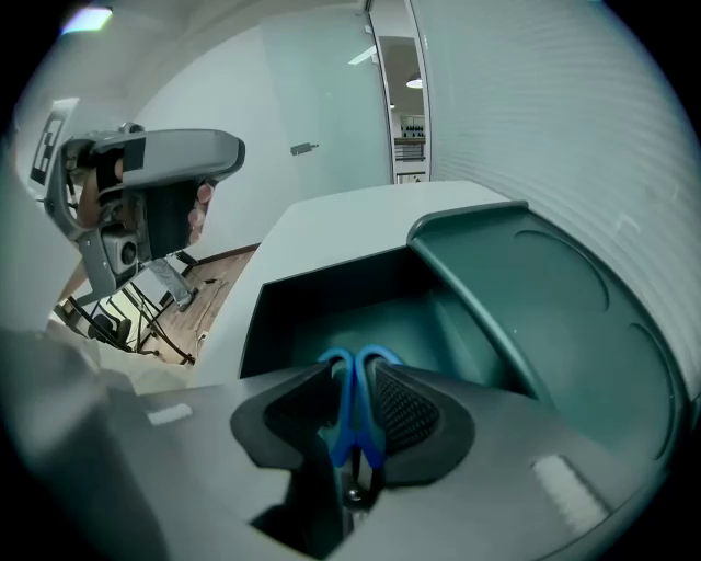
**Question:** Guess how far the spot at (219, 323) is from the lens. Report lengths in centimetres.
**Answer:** 18.3 cm

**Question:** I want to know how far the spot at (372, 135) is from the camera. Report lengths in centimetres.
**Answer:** 129.0 cm

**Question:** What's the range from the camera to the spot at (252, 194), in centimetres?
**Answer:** 157.8 cm

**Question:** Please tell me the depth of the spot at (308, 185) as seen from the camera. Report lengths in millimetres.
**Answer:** 1542 mm

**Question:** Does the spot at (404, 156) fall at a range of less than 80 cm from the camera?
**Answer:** No

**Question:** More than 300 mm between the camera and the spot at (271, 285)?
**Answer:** No

